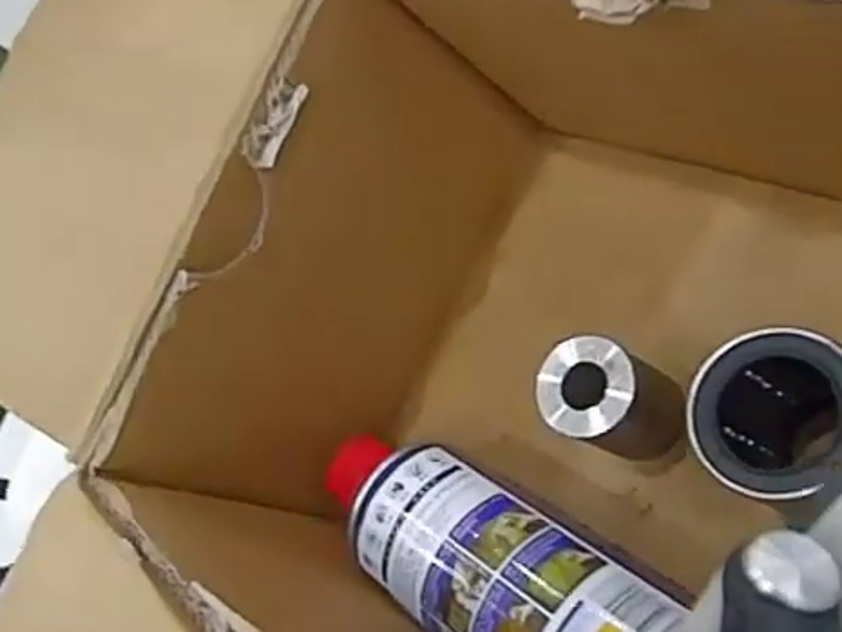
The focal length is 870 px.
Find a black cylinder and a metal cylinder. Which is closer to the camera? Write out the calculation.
Black cylinder: at (774, 417), depth ≈ 28.5 cm
Metal cylinder: at (593, 399), depth ≈ 32.5 cm
Depths: 28.5 < 32.5
Answer: black cylinder
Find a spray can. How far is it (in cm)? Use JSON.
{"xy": [515, 598], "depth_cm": 29.0}
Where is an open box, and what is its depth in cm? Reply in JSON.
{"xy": [841, 149], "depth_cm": 27.2}
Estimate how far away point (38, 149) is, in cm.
35.8
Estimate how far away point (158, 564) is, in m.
0.289
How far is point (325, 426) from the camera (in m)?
0.400
